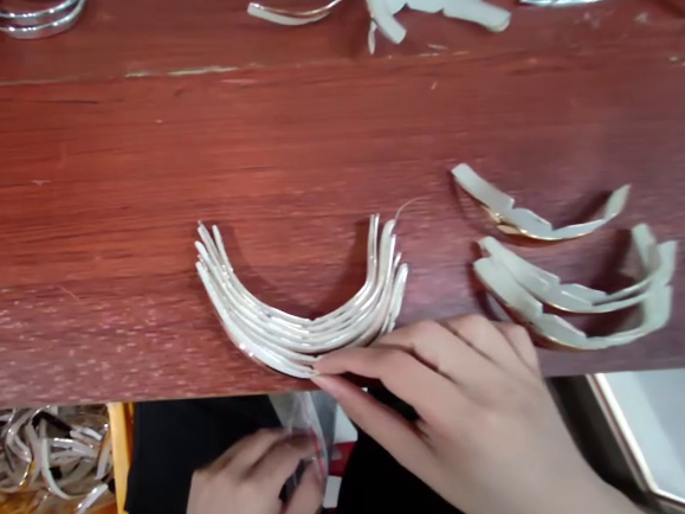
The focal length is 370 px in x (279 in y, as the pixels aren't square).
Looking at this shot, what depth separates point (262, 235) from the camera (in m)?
0.228

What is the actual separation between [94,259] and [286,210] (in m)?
0.126

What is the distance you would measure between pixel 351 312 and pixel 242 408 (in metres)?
0.227

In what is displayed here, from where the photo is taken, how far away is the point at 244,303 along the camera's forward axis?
19.5 centimetres

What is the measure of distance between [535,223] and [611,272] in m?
0.070

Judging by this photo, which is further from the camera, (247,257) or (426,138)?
(426,138)

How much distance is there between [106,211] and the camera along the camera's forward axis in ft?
0.670

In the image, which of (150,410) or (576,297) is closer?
(576,297)

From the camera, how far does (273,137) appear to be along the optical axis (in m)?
0.253

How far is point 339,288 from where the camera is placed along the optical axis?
231mm

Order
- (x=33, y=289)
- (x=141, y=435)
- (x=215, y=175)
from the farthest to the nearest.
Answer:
(x=141, y=435)
(x=215, y=175)
(x=33, y=289)

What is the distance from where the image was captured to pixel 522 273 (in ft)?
0.805

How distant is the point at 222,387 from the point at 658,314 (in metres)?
0.238

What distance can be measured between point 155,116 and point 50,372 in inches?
8.96

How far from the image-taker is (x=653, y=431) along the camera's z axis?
87.6 cm

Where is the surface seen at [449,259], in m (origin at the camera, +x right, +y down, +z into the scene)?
(0.059, 0.003, 0.259)

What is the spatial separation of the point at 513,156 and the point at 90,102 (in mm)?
287

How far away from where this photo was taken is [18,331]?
16.1cm

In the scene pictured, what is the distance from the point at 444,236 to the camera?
26.3cm

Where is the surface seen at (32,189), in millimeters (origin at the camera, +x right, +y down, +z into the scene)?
(-193, -60, 195)

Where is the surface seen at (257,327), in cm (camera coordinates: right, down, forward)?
(-4.4, 5.0, 19.4)

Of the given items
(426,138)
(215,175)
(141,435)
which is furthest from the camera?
(141,435)
